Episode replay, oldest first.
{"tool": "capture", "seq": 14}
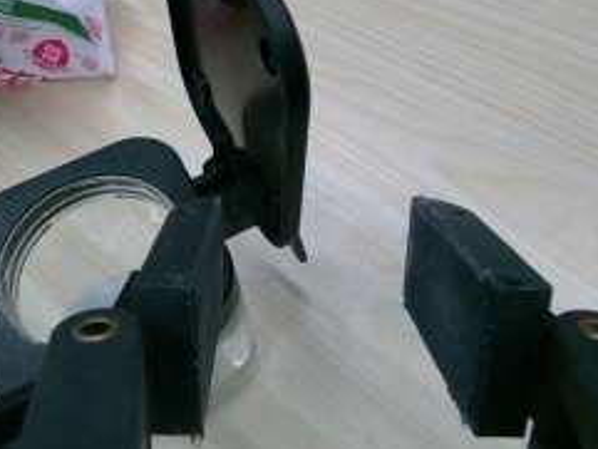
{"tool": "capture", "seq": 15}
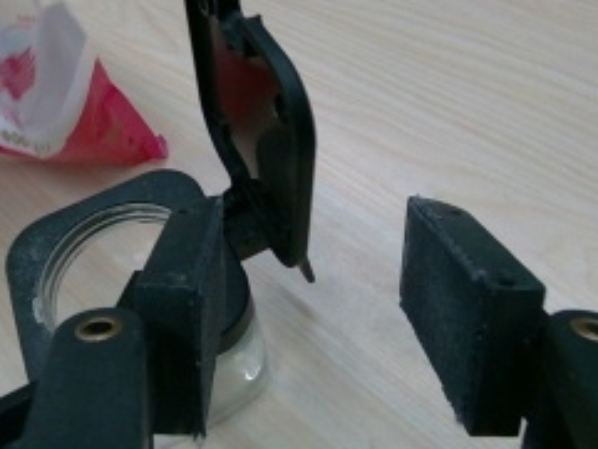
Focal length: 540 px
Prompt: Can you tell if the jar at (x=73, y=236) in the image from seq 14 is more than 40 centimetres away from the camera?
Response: No.

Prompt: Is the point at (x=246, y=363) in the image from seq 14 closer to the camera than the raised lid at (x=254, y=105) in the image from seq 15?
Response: No.

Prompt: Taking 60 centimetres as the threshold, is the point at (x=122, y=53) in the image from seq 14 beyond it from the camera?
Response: No.

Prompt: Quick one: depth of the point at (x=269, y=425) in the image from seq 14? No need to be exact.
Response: 21 centimetres.

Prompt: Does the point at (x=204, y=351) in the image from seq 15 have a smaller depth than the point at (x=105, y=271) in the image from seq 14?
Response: Yes.

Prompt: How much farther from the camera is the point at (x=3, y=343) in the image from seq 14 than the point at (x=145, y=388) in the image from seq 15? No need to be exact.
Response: 8 centimetres.

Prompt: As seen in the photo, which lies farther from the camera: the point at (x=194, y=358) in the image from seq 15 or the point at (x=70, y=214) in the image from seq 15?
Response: The point at (x=70, y=214) in the image from seq 15.

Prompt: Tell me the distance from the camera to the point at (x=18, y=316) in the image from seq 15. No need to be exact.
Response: 17 centimetres.

